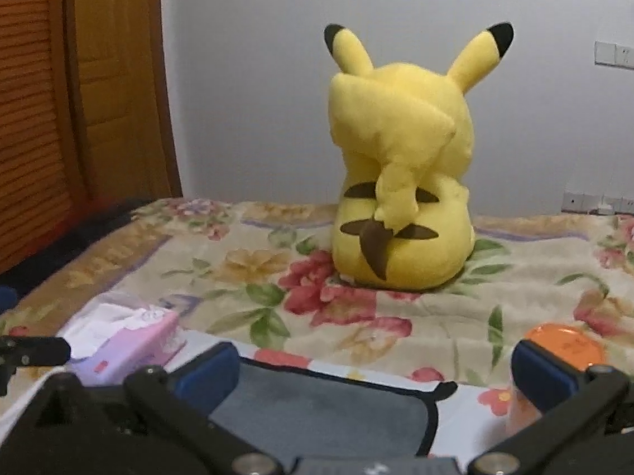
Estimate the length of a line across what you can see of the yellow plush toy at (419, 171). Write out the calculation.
True size ≈ 35.9 cm
Opposite edges: (419, 67), (421, 290)
Apparent size = sqrt((421 - 419)^2 + (290 - 67)^2) = 223 px
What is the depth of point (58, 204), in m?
0.773
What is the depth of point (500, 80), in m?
1.415
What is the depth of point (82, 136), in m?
0.798
